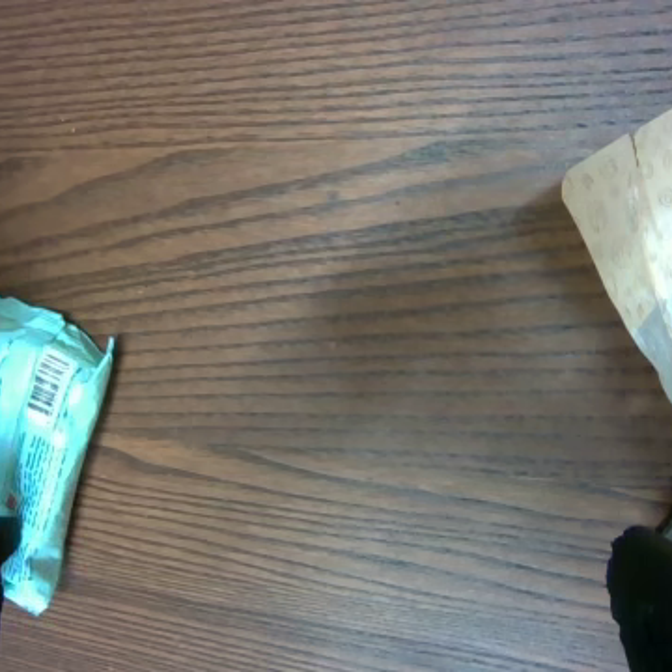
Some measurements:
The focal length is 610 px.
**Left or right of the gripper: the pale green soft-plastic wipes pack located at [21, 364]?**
left

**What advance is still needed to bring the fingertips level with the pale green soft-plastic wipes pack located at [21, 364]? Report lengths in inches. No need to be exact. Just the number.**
6

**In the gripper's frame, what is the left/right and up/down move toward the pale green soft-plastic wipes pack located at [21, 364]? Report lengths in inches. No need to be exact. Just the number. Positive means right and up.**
[-5, -2]

